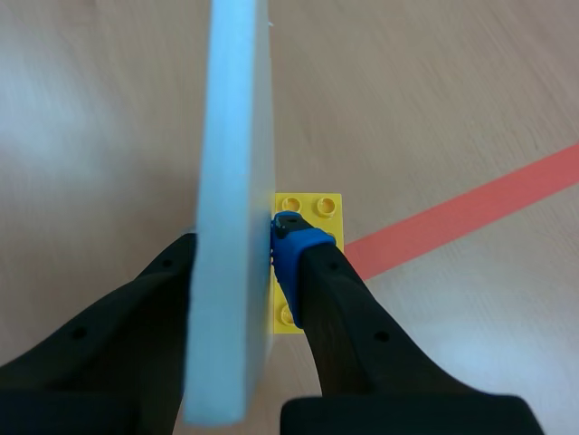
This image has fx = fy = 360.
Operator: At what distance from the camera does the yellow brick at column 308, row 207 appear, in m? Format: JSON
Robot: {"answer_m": 0.179}
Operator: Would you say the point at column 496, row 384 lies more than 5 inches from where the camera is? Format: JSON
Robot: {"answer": true}
